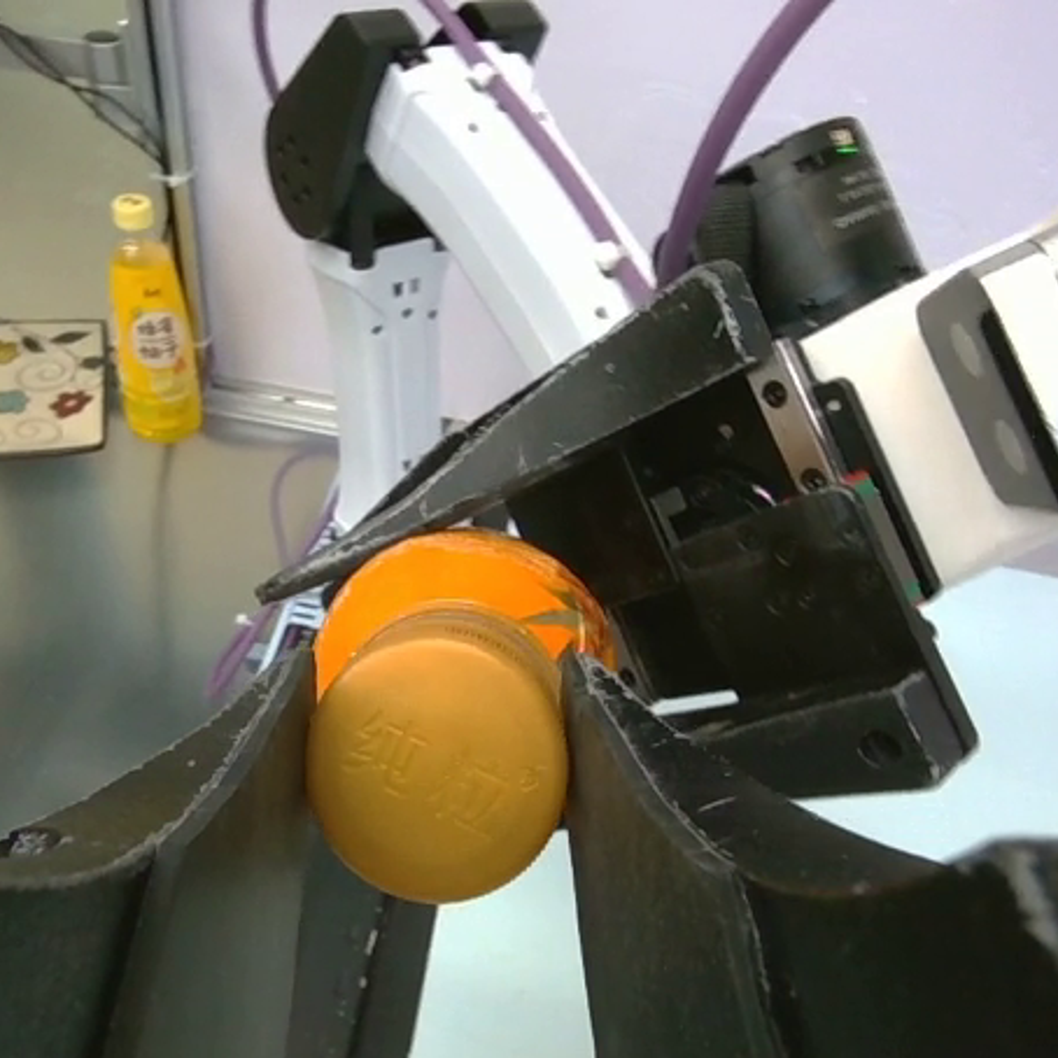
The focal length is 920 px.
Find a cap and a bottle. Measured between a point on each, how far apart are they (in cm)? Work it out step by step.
Cap: pixel (133, 210), depth: about 70.7 cm
Bottle: pixel (152, 332), depth: about 76.1 cm
Difference across the image: about 8.1 cm
Depth difference = 76.1 - 70.7 = 5.4 cm
Straight-line distance = sqrt(difference across the image^2 + depth difference^2) = sqrt(8.1^2 + 5.4^2) = 9.7 cm
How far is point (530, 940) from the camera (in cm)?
56.2
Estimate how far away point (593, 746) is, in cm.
10.8
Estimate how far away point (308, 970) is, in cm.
53.0
